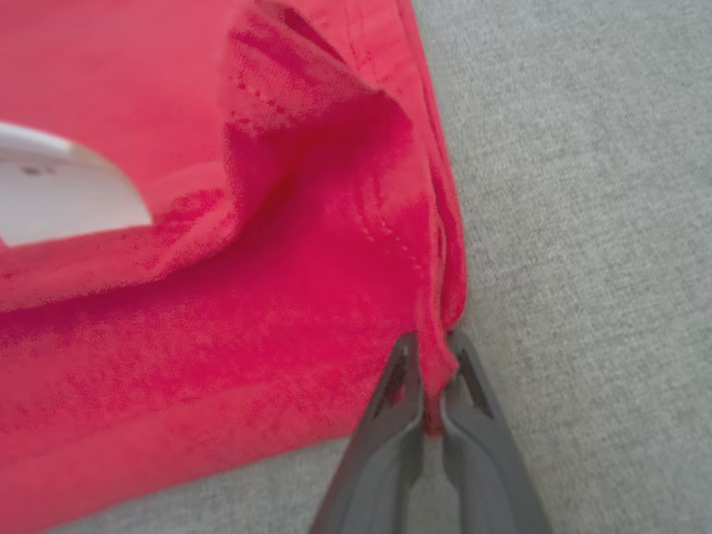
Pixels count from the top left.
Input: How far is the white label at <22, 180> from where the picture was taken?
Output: 9.2 cm
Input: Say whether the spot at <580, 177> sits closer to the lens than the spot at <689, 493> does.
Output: No
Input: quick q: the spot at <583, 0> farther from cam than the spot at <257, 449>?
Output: Yes
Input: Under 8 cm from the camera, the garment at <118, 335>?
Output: No
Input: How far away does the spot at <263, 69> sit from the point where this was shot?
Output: 10.3 cm
